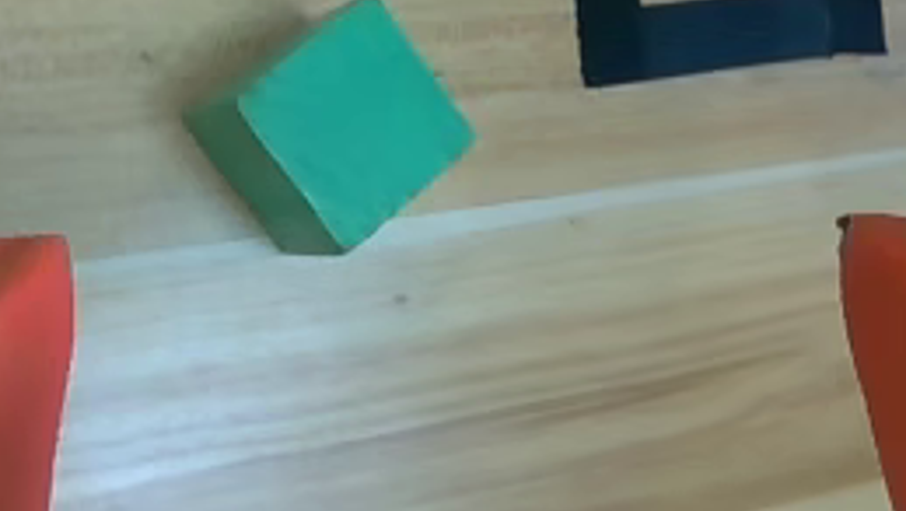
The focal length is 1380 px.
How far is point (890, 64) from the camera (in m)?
0.396
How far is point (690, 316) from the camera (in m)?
0.367
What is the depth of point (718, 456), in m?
0.368
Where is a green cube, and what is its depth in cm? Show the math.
Location: (344, 127)
Edge pixels: (242, 199), (428, 68)
Apparent size = sqrt((428 - 242)**2 + (199 - 68)**2) = 228 px
Real size ~ 5.1 cm
Depth = focal length * real size / apparent size = 1380 * 5.1 / 228 = 30.9 cm
